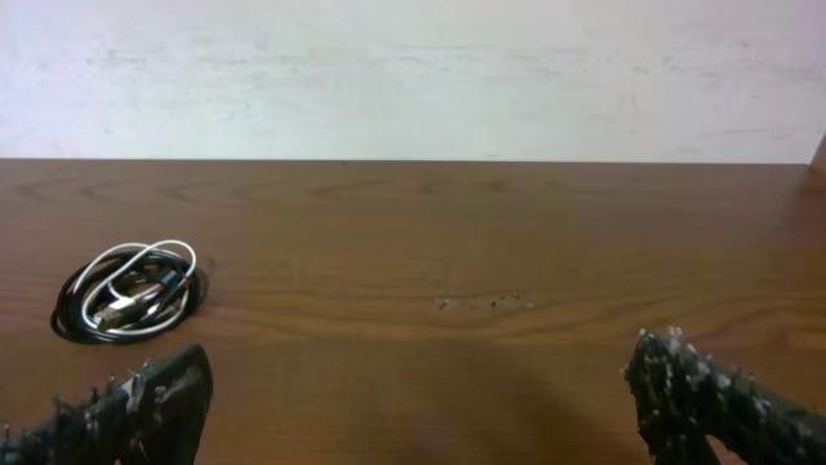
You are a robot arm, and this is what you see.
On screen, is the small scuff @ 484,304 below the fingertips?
no
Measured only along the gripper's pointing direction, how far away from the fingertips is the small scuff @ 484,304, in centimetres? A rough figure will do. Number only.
23
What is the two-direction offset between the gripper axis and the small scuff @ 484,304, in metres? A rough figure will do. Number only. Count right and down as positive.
0.06, 0.14
